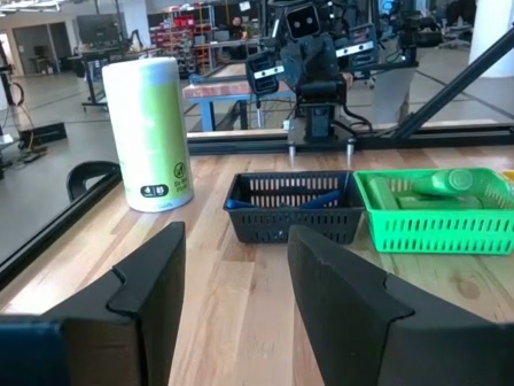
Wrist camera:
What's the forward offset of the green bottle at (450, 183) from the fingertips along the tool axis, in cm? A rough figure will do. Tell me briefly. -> 32 cm or so.
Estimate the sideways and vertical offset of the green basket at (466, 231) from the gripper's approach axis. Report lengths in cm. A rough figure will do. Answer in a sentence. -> Move 26 cm right and 12 cm down.
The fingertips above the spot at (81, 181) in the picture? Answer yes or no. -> No.
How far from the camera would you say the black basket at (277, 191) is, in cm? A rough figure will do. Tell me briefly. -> Depth: 53 cm.
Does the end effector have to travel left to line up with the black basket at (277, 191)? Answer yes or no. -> no
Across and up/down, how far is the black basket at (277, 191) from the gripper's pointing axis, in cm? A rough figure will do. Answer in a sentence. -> It's 9 cm right and 14 cm down.
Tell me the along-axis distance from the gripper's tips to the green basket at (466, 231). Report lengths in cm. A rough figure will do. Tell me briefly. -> Approximately 24 cm.
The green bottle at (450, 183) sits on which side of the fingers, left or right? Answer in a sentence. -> I'm going with right.
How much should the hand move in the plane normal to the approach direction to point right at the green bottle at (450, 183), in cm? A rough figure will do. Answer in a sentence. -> It's 28 cm right and 9 cm down in the gripper's frame.
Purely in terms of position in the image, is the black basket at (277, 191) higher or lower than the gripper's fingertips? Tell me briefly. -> In the image, the black basket at (277, 191) appears higher than the gripper's fingertips.
